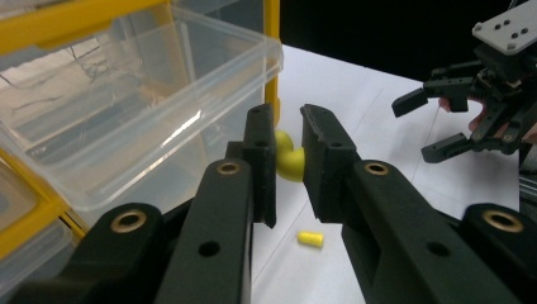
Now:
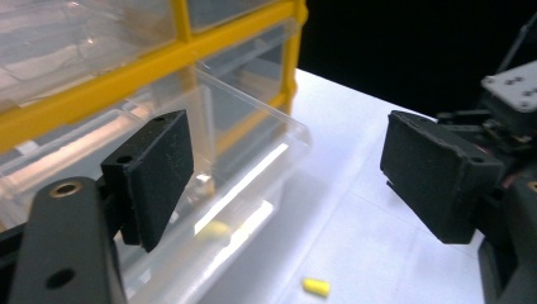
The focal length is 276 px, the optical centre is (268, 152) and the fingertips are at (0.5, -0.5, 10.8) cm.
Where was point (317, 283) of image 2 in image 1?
[311, 234]
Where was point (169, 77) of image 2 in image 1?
[145, 16]
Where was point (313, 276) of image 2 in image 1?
[308, 229]
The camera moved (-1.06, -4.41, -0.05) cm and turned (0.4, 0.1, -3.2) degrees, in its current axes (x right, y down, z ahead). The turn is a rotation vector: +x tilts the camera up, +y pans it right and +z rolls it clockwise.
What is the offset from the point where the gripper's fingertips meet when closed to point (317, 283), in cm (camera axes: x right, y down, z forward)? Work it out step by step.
Match in image 1: (311, 234)
Lens distortion: small
Without the rotation = (311, 234) rotated by (-0.4, -0.1, 3.2) degrees = (306, 238)
Parallax in y = 238 − 283 = -45 px
Pixels from centre = 238 − 152 = 86 px
Depth = (focal length × move down − pixels from centre × move ahead) / parallax = (276 × (-4.41) − 86 × (-0.05)) / (-45) = (-1217.16 − (-4.3)) / (-45) = -1212.86 / (-45) = 27.0 cm
Right of the camera = (x − centre x) × depth / focal length = (317 − 268) × 27.0 / 276 = 4.8 cm
Down from the camera = (y − centre y) × depth / focal length = (283 − 152) × 27.0 / 276 = 12.8 cm
From the fingertips = (right, down, depth) − fingertips = (4.8, 12.8, 27.0) − (0.5, -0.5, 10.8) = (4.3, 13.3, 16.2) cm
Would the fingertips close on that exact spot? no
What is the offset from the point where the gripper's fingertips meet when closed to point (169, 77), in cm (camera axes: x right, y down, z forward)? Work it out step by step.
Match in image 1: (145, 16)
Lens distortion: small
Without the rotation = (145, 16) rotated by (-0.4, -0.1, 3.2) degrees = (153, 12)
Parallax in y = 12 − 77 = -65 px
Pixels from centre = 12 − 152 = -140 px
Depth = (focal length × move down − pixels from centre × move ahead) / parallax = (276 × (-4.41) − (-140) × (-0.05)) / (-65) = (-1217.16 − 7) / (-65) = -1224.16 / (-65) = 18.8 cm
Right of the camera = (x − centre x) × depth / focal length = (169 − 268) × 18.8 / 276 = -6.7 cm
Down from the camera = (y − centre y) × depth / focal length = (77 − 152) × 18.8 / 276 = -5.1 cm
From the fingertips = (right, down, depth) − fingertips = (-6.7, -5.1, 18.8) − (0.5, -0.5, 10.8) = (-7.2, -4.6, 8.0) cm
Would the fingertips close on that exact spot? no
